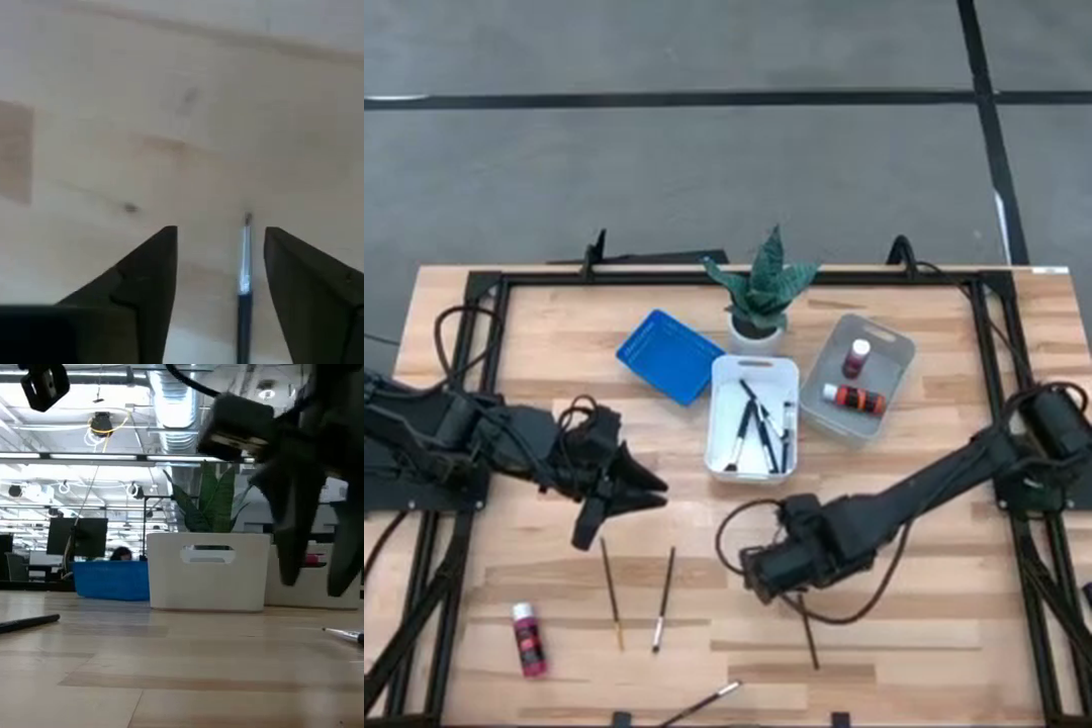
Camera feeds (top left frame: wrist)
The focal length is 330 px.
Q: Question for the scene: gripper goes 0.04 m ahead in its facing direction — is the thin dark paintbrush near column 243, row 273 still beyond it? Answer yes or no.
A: no
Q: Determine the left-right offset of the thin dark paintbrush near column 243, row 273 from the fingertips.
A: right: 0.013 m
